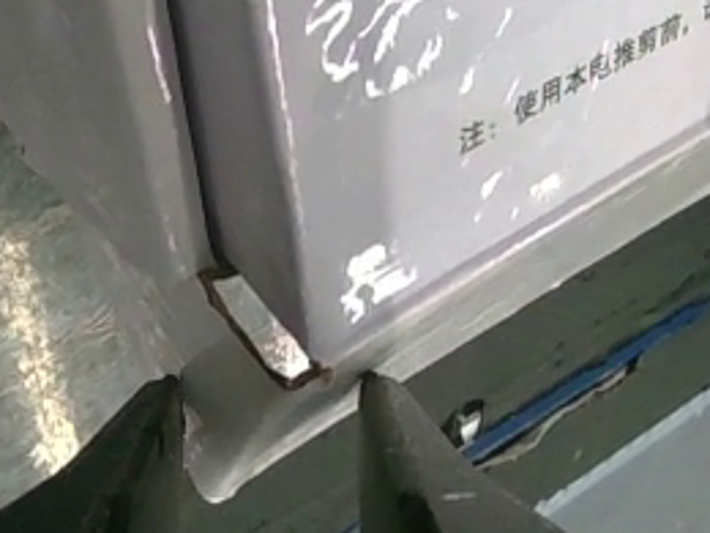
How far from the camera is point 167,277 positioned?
125 mm

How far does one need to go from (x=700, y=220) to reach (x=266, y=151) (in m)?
0.265

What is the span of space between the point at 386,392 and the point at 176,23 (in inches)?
2.11

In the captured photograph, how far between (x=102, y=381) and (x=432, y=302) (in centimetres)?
10.2

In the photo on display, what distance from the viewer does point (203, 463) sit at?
148mm

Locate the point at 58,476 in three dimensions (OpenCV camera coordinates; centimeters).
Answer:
(-2.9, 2.1, 10.3)

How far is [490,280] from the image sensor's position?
0.140 meters

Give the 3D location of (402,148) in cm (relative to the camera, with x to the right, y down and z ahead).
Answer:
(0.5, -1.2, 11.4)

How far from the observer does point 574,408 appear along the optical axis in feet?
1.141

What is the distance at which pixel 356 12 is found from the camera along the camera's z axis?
0.101 metres

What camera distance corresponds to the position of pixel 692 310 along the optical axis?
373 millimetres

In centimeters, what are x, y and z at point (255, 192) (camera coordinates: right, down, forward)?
(-1.0, -0.8, 11.0)

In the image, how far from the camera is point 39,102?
0.448 feet

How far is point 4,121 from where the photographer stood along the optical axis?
15.9 centimetres

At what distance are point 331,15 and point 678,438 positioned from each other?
367mm

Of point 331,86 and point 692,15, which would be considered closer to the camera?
point 331,86

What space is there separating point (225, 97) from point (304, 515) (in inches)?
7.76

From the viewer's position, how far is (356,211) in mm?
114
